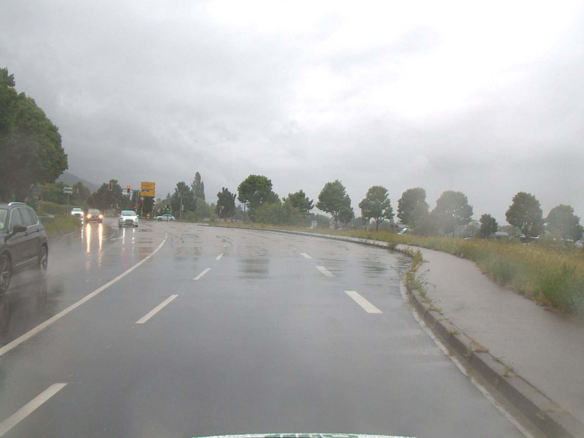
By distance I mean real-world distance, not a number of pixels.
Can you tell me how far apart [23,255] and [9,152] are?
34358 millimetres

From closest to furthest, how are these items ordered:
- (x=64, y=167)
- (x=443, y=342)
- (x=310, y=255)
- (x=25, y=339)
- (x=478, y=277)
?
(x=25, y=339), (x=443, y=342), (x=478, y=277), (x=310, y=255), (x=64, y=167)

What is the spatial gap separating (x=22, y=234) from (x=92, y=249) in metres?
7.06

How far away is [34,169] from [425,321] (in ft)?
177

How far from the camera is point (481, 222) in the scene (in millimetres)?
9270

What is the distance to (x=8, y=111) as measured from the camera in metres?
34.5

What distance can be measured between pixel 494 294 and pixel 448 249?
18.8 meters

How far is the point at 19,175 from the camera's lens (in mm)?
54535

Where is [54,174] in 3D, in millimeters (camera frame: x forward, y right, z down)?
(69270, -28145, -4998)

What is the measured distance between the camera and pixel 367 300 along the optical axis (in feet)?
36.3

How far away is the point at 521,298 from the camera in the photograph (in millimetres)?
10640

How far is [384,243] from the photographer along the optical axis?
121ft

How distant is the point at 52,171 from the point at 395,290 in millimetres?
55516

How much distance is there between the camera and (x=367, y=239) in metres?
40.8

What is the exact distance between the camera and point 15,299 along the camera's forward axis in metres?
11.1

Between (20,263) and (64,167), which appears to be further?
(64,167)

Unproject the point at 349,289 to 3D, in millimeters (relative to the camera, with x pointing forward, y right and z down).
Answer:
(12761, 1239, 1460)

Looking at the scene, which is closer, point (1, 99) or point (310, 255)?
point (310, 255)

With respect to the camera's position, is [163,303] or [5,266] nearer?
[163,303]

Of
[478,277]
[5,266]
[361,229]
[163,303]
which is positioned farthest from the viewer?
[361,229]

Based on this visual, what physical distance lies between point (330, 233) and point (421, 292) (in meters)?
43.5

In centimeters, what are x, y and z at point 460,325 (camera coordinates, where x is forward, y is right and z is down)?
(783, 223, 134)

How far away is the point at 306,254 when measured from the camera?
23091mm
